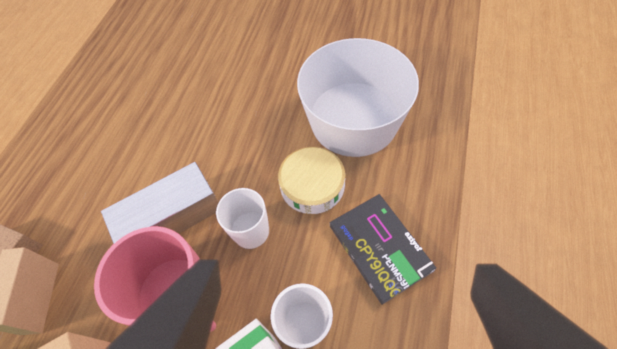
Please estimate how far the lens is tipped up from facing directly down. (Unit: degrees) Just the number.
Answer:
29
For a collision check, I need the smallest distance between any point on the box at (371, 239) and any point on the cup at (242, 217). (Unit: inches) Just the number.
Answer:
3.0
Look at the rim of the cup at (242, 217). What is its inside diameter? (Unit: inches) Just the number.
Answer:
2.1
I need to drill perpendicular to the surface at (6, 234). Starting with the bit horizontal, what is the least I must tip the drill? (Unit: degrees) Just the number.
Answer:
90
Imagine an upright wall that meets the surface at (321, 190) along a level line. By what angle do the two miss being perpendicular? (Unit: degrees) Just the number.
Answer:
0
